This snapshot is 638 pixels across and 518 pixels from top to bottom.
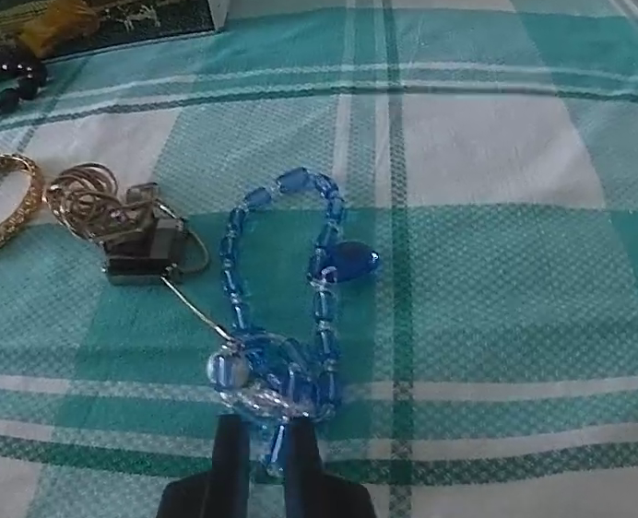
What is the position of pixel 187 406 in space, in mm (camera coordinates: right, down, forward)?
(-36, 40, 149)

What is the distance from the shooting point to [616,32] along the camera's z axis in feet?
0.934

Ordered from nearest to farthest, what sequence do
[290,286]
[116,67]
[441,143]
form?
1. [290,286]
2. [441,143]
3. [116,67]

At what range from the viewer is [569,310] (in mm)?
160

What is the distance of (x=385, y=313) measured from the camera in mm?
166

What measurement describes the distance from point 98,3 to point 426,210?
0.747ft

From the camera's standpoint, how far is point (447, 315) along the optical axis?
0.163 meters

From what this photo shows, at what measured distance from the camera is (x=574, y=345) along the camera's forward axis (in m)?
0.152

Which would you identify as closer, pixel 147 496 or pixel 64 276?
pixel 147 496

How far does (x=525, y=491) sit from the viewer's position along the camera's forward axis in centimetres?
12.5

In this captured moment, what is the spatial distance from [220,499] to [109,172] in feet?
0.551

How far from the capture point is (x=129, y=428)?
145 mm

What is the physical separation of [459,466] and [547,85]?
0.191 m

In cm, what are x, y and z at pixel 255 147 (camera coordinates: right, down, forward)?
(-2.5, -4.5, 22.6)

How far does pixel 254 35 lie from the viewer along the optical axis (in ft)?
0.978

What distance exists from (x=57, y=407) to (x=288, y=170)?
12.0 cm

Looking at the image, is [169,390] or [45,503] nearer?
[45,503]
